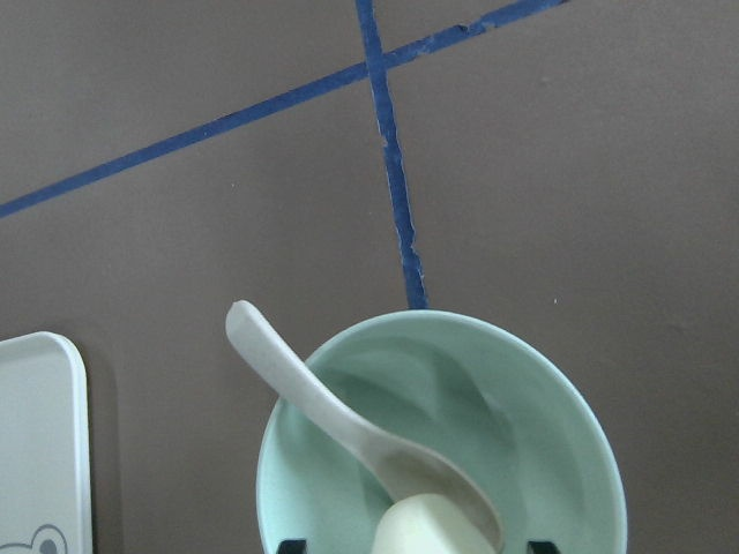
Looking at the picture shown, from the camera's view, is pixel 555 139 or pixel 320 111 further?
pixel 320 111

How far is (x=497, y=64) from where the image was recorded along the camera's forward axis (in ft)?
0.867

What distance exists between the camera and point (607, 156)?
240mm

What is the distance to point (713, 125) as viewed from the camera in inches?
8.89

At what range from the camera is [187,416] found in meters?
0.304

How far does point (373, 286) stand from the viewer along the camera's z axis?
0.896ft

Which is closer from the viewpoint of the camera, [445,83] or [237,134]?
[445,83]

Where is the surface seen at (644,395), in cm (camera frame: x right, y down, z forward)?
(11.4, 5.0, 22.2)

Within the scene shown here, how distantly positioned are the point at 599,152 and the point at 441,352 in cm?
11.6

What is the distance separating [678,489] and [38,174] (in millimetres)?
426

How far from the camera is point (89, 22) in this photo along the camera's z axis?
0.381 m

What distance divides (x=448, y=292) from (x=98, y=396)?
0.747 feet

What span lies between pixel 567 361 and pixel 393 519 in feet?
0.331

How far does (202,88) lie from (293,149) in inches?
3.24

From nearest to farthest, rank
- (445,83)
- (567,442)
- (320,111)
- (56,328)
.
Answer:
(567,442) < (445,83) < (320,111) < (56,328)

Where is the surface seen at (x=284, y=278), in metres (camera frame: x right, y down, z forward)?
(-0.047, 0.002, 0.293)

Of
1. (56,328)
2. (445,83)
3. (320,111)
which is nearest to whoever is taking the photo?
(445,83)

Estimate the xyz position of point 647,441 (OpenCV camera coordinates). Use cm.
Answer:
(11.4, 6.8, 21.9)

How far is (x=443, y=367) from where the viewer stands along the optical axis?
23.2 cm

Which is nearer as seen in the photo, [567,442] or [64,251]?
[567,442]

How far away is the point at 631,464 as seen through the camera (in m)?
0.220

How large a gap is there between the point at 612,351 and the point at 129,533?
0.918 feet

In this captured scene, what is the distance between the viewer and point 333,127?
29.4 centimetres
